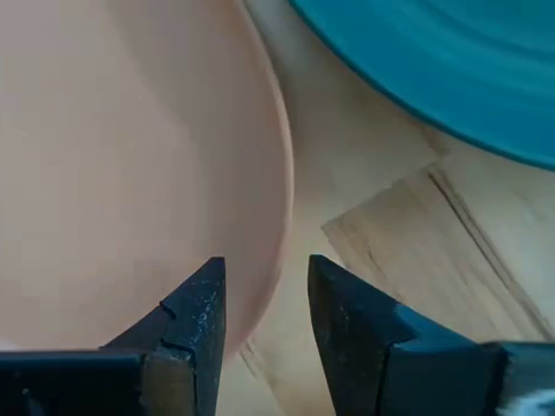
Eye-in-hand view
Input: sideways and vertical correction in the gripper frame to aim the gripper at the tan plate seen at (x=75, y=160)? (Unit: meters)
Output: It's 0.067 meters to the left and 0.025 meters up.
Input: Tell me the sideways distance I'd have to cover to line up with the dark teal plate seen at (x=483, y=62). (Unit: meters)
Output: 0.047 meters to the right, roughly.
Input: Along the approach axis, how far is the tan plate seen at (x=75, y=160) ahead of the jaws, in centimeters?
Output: 3.6 centimeters ahead.
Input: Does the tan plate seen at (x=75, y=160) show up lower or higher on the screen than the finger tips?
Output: In the photo, the tan plate seen at (x=75, y=160) appears higher than the finger tips.
